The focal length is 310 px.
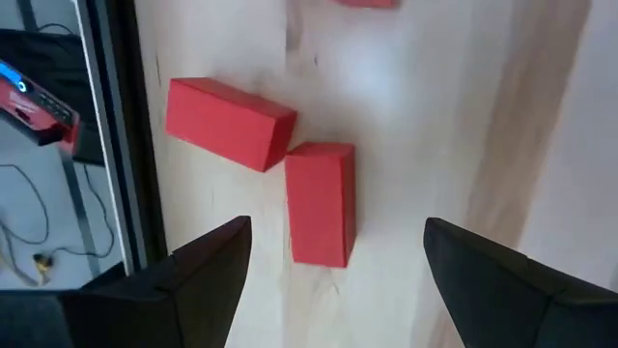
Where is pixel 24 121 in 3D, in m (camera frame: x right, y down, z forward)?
(-0.810, -0.156, 0.873)

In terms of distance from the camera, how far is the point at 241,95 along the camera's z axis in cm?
17.0

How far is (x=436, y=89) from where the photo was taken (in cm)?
15.1

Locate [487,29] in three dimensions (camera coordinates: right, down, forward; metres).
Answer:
(0.078, -0.065, 0.137)

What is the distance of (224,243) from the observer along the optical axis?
3.20 inches

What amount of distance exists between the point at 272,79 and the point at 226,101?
3.2 centimetres

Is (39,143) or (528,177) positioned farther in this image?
(39,143)

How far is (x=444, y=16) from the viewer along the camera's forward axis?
140 millimetres

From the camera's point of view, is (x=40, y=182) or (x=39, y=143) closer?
(x=39, y=143)

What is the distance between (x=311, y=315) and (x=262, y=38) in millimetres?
183

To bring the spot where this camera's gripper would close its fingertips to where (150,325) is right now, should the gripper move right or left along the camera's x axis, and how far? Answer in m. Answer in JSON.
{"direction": "left", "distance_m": 0.036}

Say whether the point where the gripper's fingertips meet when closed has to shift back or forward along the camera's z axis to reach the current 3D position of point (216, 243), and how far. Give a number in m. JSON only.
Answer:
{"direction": "back", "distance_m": 0.029}

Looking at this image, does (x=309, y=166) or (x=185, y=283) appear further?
(x=309, y=166)

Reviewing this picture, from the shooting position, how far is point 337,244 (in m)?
0.162

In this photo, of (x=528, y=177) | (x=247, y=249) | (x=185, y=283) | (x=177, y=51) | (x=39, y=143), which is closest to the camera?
(x=185, y=283)

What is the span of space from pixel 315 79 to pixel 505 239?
132 millimetres

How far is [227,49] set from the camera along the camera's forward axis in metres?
0.174

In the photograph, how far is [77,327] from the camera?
3.7cm

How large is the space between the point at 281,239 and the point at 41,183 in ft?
6.553

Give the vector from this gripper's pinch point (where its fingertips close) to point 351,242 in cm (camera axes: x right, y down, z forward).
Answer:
(1.2, 1.7, 6.5)

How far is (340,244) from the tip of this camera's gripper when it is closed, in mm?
54

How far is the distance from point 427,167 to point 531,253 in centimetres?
7.2

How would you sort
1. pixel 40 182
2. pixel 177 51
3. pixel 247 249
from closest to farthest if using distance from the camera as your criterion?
pixel 247 249, pixel 177 51, pixel 40 182

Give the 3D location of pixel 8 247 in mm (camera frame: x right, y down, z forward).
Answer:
(-1873, 439, 1912)

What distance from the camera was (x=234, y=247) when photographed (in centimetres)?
8.6

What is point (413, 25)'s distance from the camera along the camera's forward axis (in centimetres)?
14.4

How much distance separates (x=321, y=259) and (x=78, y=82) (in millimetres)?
1072
